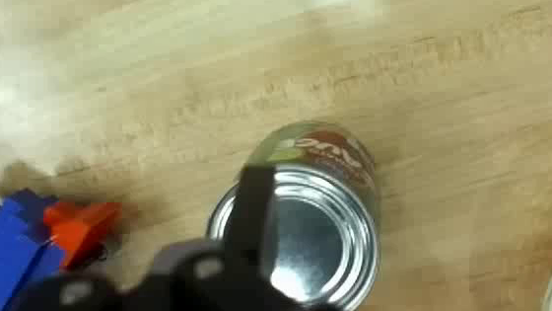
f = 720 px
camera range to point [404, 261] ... 352 mm.
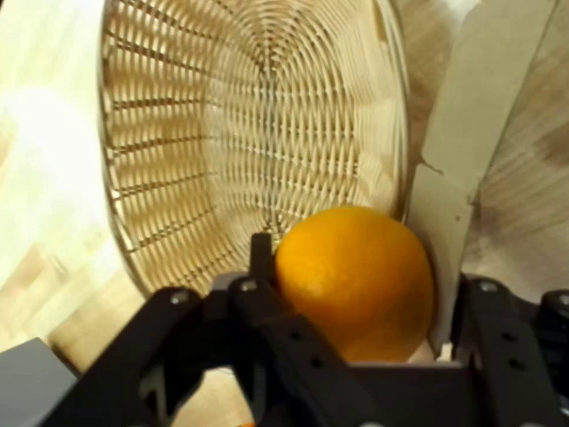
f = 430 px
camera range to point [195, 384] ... 116 mm.
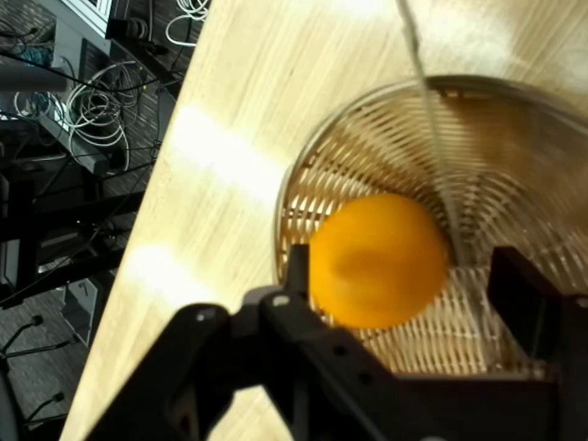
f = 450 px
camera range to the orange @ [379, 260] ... 167 mm.
